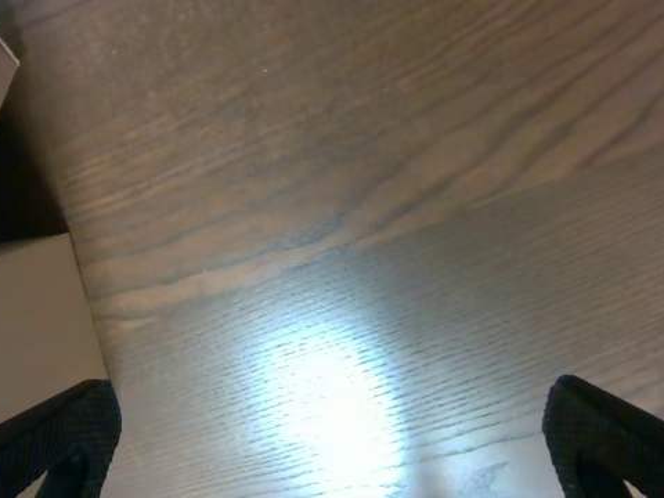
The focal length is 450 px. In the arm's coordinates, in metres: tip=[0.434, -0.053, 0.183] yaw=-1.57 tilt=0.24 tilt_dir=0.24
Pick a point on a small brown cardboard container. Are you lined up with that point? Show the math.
Small brown cardboard container: at (6, 292)
Spot straight below the gripper: (349, 242)
Gap right in the image ~ -0.180 m
Gap up in the image ~ -0.017 m
Image right, in the arm's axes = (cos(yaw), sin(yaw)) = (cos(-1.57), sin(-1.57)) = (0.001, -1.000)
Image up, in the arm's axes = (-sin(yaw), cos(yaw)) = (1.000, 0.001)
Move = gap right * image right + gap up * image up = -0.180 * (0.001, -1.000) + (-0.017) * (1.000, 0.001) = (-0.017, 0.180) m
Target = tip + move = (0.434, -0.053) + (-0.017, 0.180) = (0.417, 0.127) m
Length of the move = sqrt((-0.017)**2 + 0.180**2) = 0.181 m
Lined up (within 0.02 m)? 0.181 >= 0.02, so no
